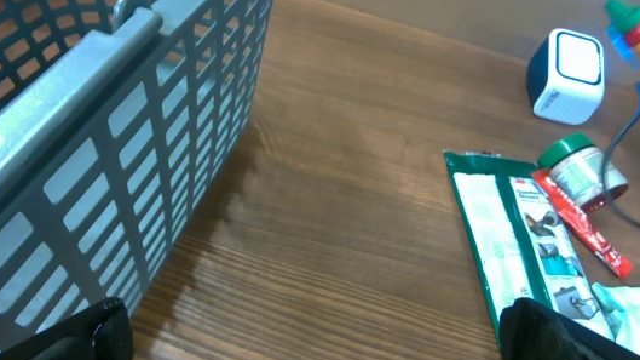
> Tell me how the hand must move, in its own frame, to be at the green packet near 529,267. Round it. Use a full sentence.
It's 23 centimetres to the right, 20 centimetres down and 27 centimetres forward.
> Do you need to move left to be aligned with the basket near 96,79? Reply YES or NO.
YES
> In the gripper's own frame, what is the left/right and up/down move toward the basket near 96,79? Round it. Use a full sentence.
The gripper should go 7 centimetres to the left and 4 centimetres up.
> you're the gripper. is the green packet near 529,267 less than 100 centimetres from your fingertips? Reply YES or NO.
YES
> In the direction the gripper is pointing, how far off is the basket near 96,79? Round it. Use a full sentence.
In the gripper's forward direction, the gap from the tips to the basket near 96,79 measures 6 centimetres.
